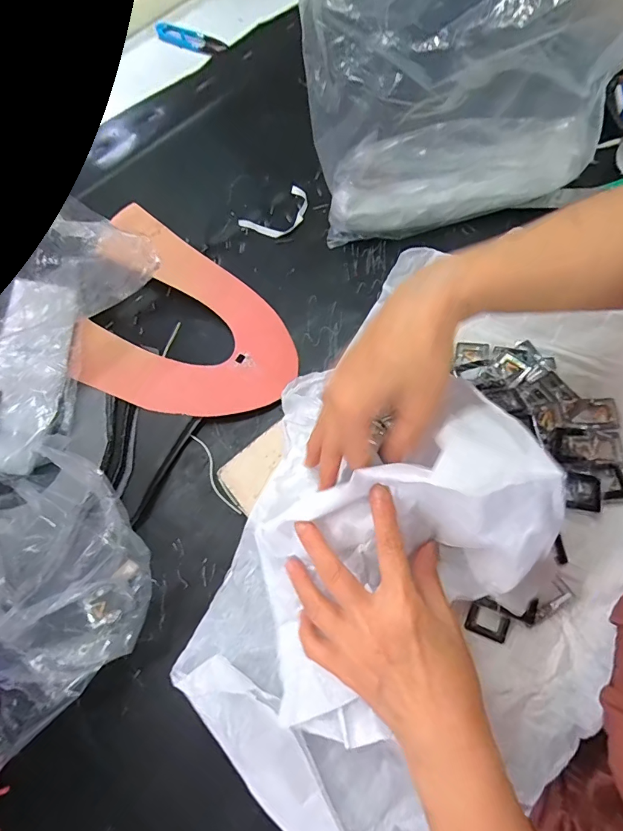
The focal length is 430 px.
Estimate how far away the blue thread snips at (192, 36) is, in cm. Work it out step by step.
Endpoints: (154, 27), (226, 51)
Physical size ≈ 9.2 cm
Apparent size = sqrt((226 - 154)^2 + (51 - 27)^2) = 76 px
Depth = focal length * physical size / apparent size = 430 * 9.2 / 76 = 52.1 cm
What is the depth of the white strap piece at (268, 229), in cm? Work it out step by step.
Endpoints: (242, 230), (304, 190)
Physical size ≈ 8.6 cm
Apparent size = sqrt((304 - 242)^2 + (230 - 190)^2) = 74 px
Depth = focal length * physical size / apparent size = 430 * 8.6 / 74 = 50.0 cm
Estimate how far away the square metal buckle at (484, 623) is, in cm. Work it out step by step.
Endpoints: (466, 614), (508, 630)
Physical size ≈ 3.3 cm
Apparent size = sqrt((508 - 466)^2 + (630 - 614)^2) = 45 px
Depth = focal length * physical size / apparent size = 430 * 3.3 / 45 = 31.5 cm
